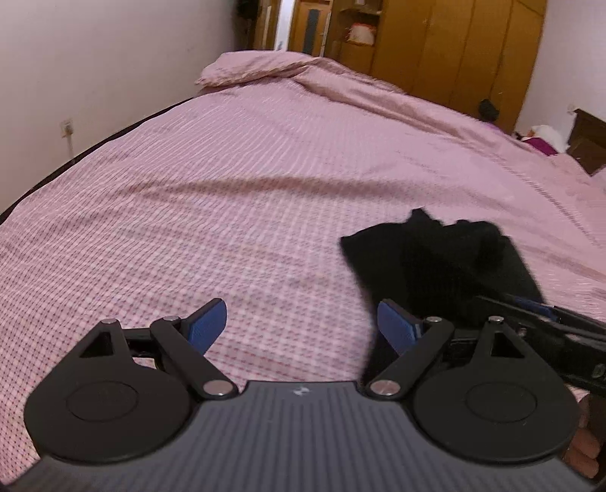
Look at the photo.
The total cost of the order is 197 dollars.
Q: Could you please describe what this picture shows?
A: A pink checked bedspread covers a large bed with a crumpled black cloth on it, seen past a dark gripper, with wooden cupboards and pale walls behind.
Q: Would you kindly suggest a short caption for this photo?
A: Gripper reaching over a bedroom scene
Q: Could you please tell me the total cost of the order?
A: The total cost of the order is 197 dollars.
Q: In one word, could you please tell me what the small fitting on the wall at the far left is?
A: Socket
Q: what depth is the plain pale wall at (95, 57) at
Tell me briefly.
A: Approximately 0.921 meters.
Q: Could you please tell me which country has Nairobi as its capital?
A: Nairobi is the capital of Kenya.
